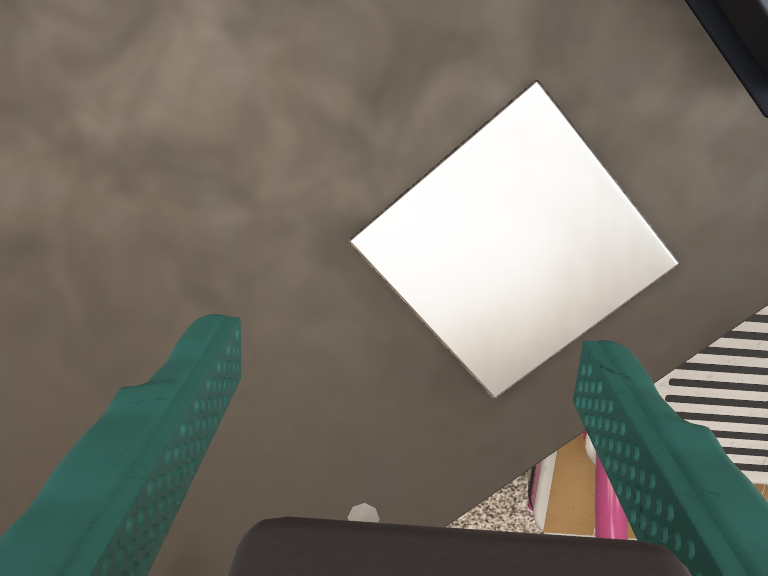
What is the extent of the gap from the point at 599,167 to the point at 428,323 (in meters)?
0.125

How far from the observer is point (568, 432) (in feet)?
1.382

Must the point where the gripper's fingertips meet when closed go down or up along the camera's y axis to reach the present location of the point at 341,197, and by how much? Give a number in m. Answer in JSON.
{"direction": "up", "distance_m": 0.066}

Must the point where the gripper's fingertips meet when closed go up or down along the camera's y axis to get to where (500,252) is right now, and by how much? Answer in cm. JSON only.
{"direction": "up", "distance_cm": 3.7}

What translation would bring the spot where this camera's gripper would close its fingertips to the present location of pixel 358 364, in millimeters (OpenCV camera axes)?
(-21, 28, 241)

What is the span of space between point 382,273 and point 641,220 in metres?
0.142

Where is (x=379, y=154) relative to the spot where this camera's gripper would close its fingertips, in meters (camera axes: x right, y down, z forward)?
(-0.008, -0.088, 0.199)

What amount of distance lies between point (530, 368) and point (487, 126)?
14.1 cm

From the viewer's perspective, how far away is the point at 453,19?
343mm

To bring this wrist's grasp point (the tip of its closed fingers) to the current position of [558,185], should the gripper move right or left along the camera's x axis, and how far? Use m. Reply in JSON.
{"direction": "right", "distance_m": 0.086}

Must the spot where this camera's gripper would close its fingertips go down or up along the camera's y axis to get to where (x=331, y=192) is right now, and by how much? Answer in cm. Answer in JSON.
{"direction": "up", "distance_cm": 6.9}

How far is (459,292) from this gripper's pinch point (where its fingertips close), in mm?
223

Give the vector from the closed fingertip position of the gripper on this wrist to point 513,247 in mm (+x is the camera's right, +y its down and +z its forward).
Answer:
(64, -39, 210)

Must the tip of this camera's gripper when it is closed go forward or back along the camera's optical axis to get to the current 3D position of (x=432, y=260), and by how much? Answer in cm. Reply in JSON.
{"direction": "forward", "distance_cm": 21.3}

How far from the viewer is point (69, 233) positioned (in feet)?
1.266

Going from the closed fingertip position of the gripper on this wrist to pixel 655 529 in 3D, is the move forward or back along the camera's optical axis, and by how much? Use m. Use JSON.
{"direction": "back", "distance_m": 0.053}

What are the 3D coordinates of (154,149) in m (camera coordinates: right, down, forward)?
(-0.122, -0.074, 0.369)

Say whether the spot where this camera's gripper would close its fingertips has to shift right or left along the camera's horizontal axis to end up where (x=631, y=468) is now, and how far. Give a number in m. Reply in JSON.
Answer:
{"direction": "right", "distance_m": 0.039}

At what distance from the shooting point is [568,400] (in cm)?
41.4

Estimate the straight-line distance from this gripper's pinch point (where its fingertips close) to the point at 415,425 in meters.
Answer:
0.263
